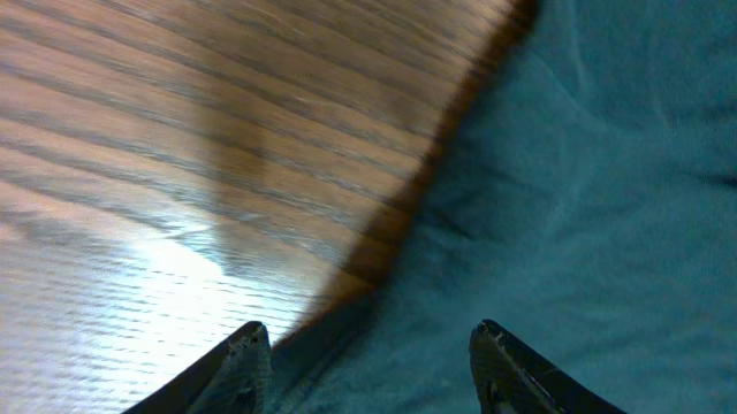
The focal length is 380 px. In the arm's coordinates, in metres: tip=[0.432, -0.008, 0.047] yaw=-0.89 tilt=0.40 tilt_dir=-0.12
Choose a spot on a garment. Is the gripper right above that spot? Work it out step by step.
Garment: pixel (571, 243)
Going straight down, the gripper lands at: (328, 268)
Offset right in the image: about 0.118 m
Offset up in the image: about 0.002 m
Image right, in the arm's axes = (cos(yaw), sin(yaw)) = (cos(-0.89), sin(-0.89)) = (0.629, -0.777)
Image up, in the arm's axes = (-sin(yaw), cos(yaw)) = (0.777, 0.629)
Move = offset right * image right + offset up * image up = 0.118 * (0.629, -0.777) + 0.002 * (0.777, 0.629) = (0.076, -0.090) m
Target = tip + move = (0.432, -0.008) + (0.076, -0.090) = (0.508, -0.098) m
Length of the move = sqrt(0.076^2 + (-0.090)^2) = 0.118 m
Lined up (within 0.02 m)? 0.118 >= 0.02, so no
